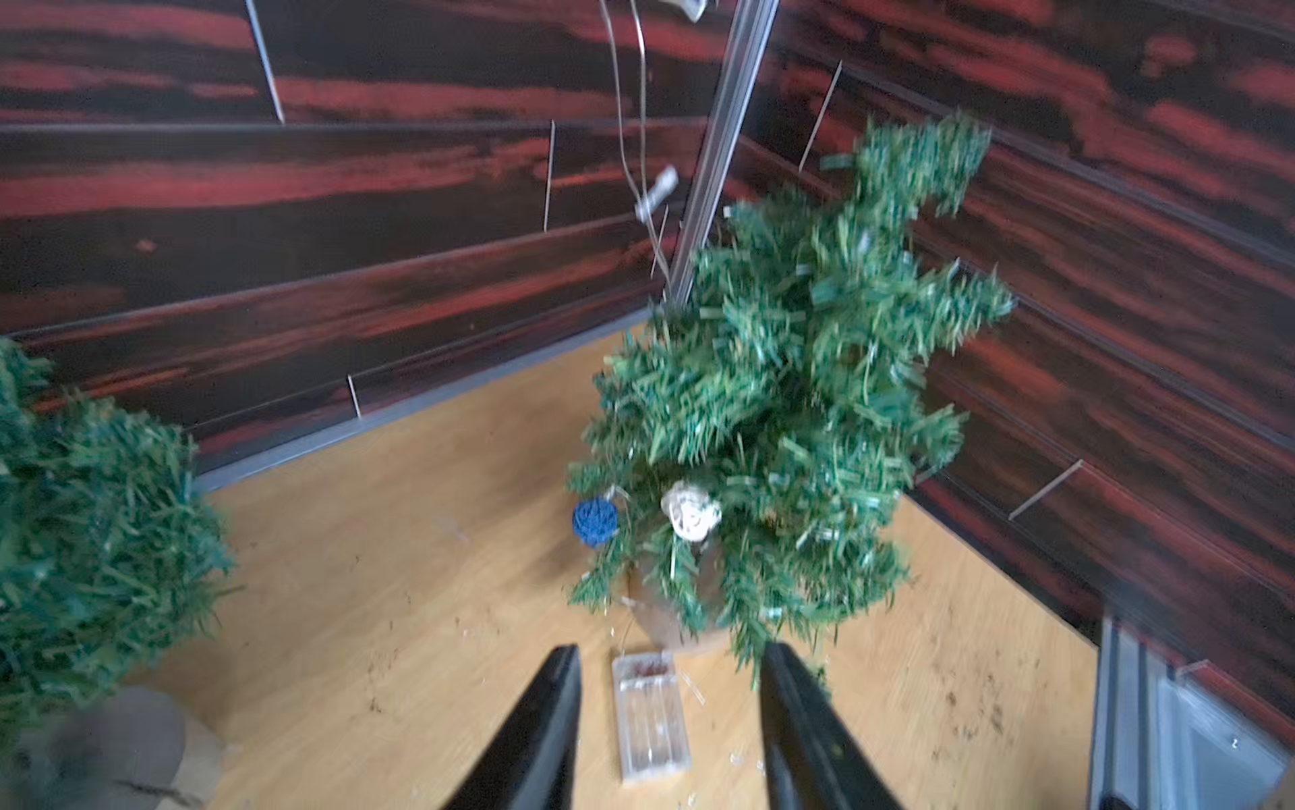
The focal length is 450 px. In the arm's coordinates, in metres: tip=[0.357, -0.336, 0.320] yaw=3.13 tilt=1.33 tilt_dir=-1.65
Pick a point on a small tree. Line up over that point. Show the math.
Small tree: at (762, 400)
Where the gripper would land: below the image
Offset right in the image ≈ 0.064 m
Offset up in the image ≈ 0.144 m
Image right, in the arm's axes = (cos(yaw), sin(yaw)) = (cos(3.13), sin(3.13)) = (-1.000, 0.012)
Image up, in the arm's axes = (-sin(yaw), cos(yaw)) = (-0.012, -1.000)
Move = offset right · image right + offset up · image up = 0.064 · (-1.000, 0.012) + 0.144 · (-0.012, -1.000) = (-0.066, -0.143) m
Target = tip + move = (0.357, -0.336) + (-0.066, -0.143) = (0.291, -0.479) m
Length of the move = √((-0.066)² + (-0.143)²) = 0.157 m
Lined up to begin with (within 0.02 m)? 0.157 ≥ 0.02, so no
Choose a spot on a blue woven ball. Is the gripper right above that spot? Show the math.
Blue woven ball: at (595, 518)
Where the gripper would land: below the image
Offset right in the image ≈ -0.007 m
Offset up in the image ≈ 0.144 m
Image right, in the arm's axes = (cos(yaw), sin(yaw)) = (cos(3.13), sin(3.13)) = (-1.000, 0.012)
Image up, in the arm's axes = (-sin(yaw), cos(yaw)) = (-0.012, -1.000)
Move = offset right · image right + offset up · image up = -0.007 · (-1.000, 0.012) + 0.144 · (-0.012, -1.000) = (0.005, -0.144) m
Target = tip + move = (0.357, -0.336) + (0.005, -0.144) = (0.362, -0.480) m
Length of the move = √(0.005² + (-0.144)²) = 0.144 m
Lined up (within 0.02 m)? 0.144 ≥ 0.02, so no
